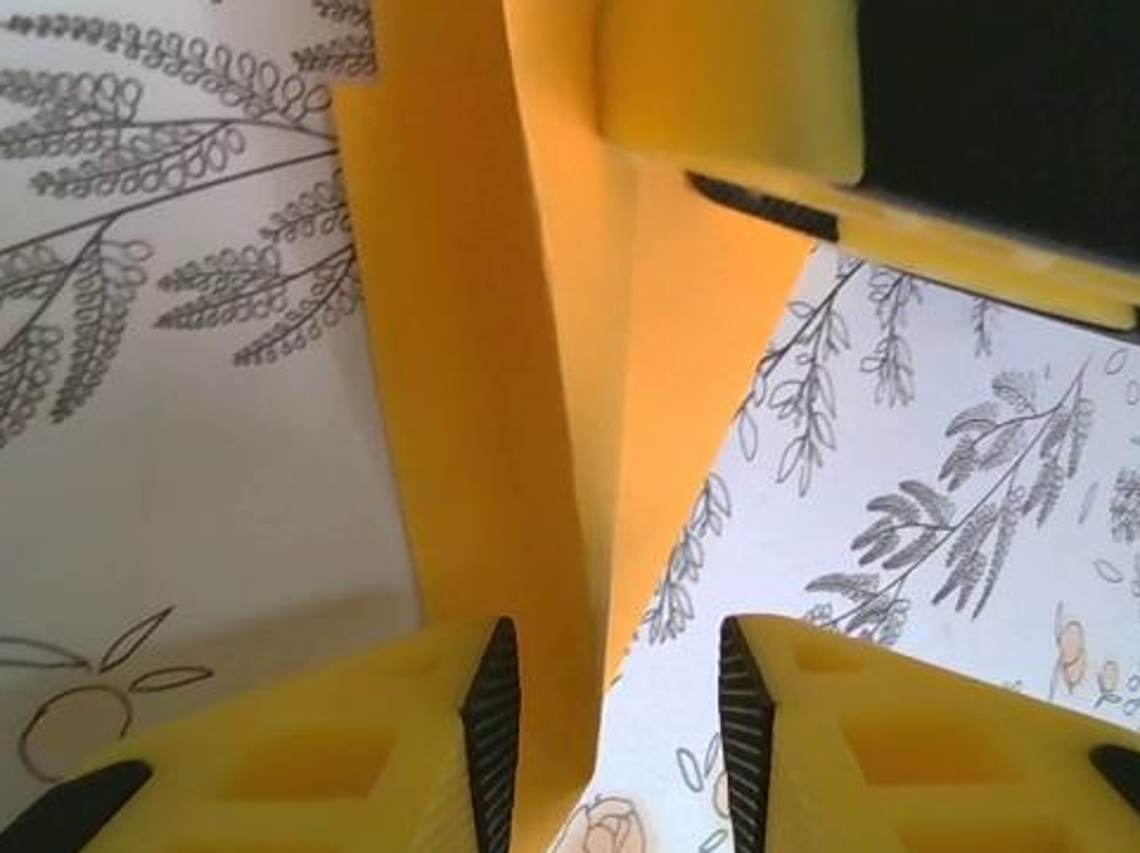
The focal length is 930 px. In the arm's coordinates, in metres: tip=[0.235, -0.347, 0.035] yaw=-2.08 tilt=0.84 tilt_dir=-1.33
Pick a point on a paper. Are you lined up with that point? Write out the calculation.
Paper: pixel (524, 219)
Spot straight below the gripper: (563, 635)
Gap right in the image: about -0.007 m
Gap up in the image: about 0.045 m
Image right, in the arm's axes = (cos(yaw), sin(yaw)) = (cos(-2.08), sin(-2.08)) = (-0.487, -0.873)
Image up, in the arm's axes = (-sin(yaw), cos(yaw)) = (0.873, -0.487)
Move = gap right * image right + gap up * image up = -0.007 * (-0.487, -0.873) + 0.045 * (0.873, -0.487) = (0.043, -0.016) m
Goal = tip + move = (0.235, -0.347) + (0.043, -0.016) = (0.278, -0.363) m
Length of the move = sqrt(0.043^2 + (-0.016)^2) = 0.046 m
Lined up (within 0.02 m)? 0.046 >= 0.02, so no
